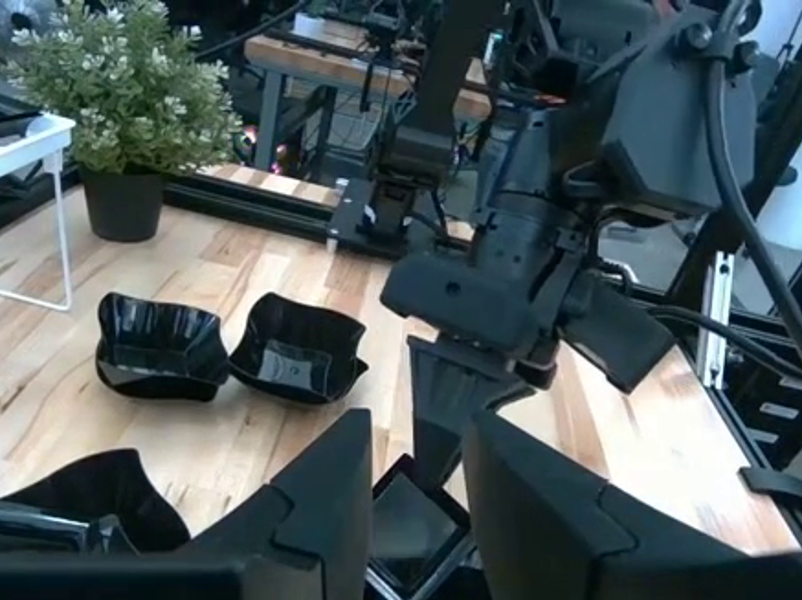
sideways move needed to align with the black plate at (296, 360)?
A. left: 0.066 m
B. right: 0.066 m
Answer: A. left: 0.066 m
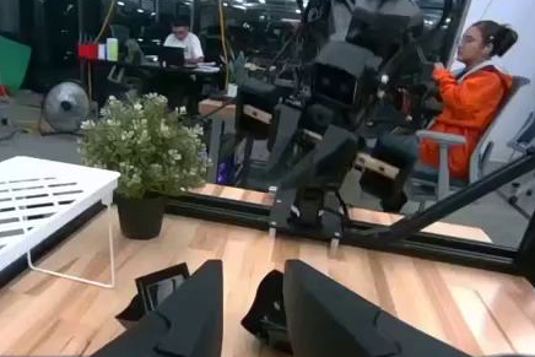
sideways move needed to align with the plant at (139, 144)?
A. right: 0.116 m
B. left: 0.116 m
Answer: B. left: 0.116 m
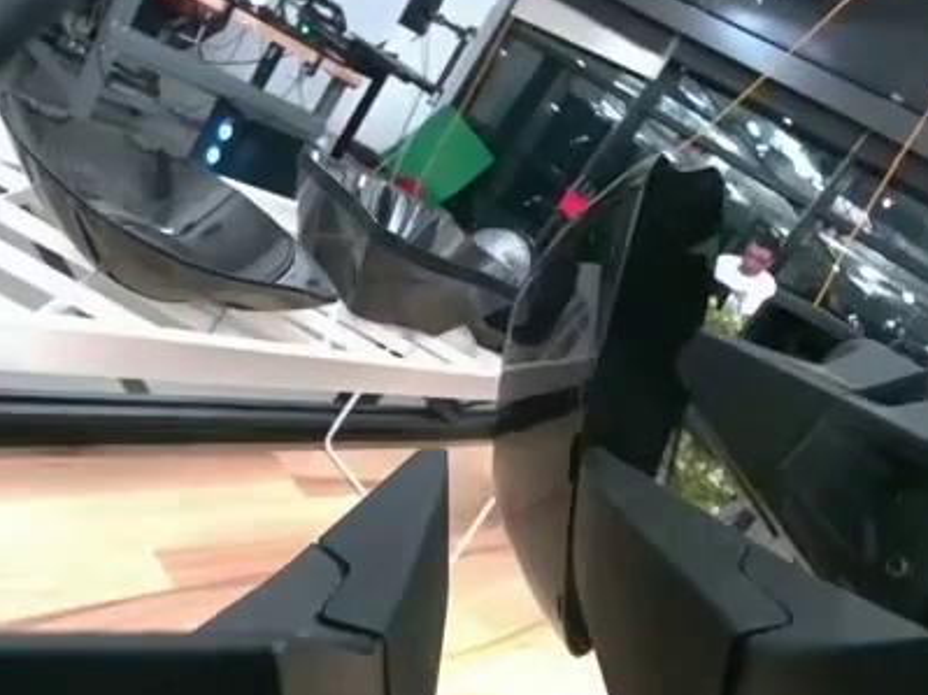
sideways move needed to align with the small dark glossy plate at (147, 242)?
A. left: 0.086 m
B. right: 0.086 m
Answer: A. left: 0.086 m
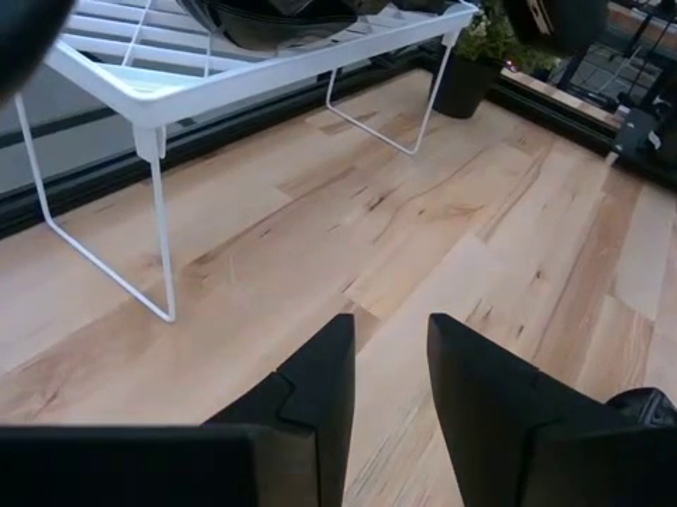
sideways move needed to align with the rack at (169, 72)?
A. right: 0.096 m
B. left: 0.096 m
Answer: B. left: 0.096 m
